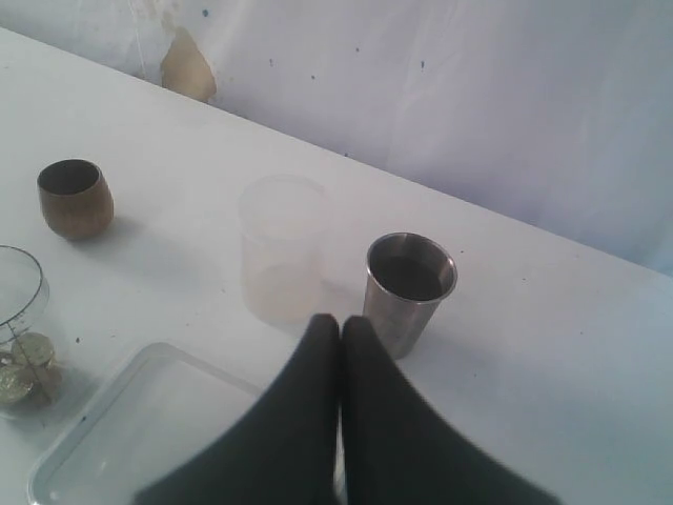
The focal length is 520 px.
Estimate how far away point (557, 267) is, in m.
0.704
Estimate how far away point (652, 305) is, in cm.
67.1
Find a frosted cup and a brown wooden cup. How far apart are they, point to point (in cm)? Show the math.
Frosted cup: pixel (284, 209), depth ≈ 55.4 cm
Brown wooden cup: pixel (76, 199), depth ≈ 58.3 cm
Gap in the image plane ≈ 23.5 cm
Depth gap = 58.3 − 55.4 = 2.9 cm
Straight-line distance = √(gap in the image plane² + depth gap²) = √(23.5² + 2.9²) = 23.7 cm
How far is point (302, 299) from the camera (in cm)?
57.4
